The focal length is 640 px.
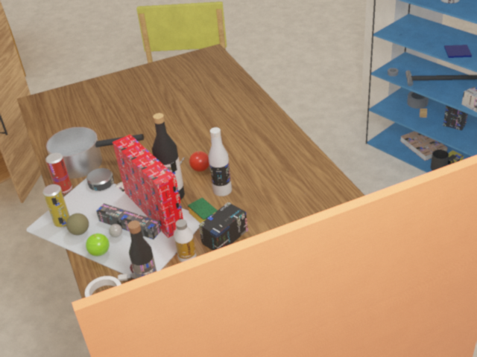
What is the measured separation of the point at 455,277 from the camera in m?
1.45

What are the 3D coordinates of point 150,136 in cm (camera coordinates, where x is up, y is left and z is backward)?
(15.2, 31.5, -232.1)

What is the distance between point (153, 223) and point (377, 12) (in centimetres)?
212.6

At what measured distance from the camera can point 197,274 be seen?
43.39 inches

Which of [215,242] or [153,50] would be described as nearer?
[215,242]

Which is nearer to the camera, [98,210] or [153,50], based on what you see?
[98,210]

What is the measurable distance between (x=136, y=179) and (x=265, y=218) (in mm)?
401

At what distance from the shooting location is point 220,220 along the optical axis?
1.83m

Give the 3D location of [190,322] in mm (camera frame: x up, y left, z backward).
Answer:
(-260, 87, -1164)

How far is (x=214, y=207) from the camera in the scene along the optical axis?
1.99 meters

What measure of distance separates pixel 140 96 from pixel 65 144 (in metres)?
0.42

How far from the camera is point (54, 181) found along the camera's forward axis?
2.06 m

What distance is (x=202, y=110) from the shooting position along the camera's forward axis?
2.43 meters

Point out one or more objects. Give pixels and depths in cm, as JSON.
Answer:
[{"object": "box", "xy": [223, 227], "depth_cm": 180.6}, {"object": "bottle", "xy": [140, 252], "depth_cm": 163.7}]

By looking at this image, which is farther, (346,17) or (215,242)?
(346,17)

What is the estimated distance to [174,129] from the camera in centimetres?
234.3

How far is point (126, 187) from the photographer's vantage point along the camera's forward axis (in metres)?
2.04

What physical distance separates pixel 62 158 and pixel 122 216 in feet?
0.97
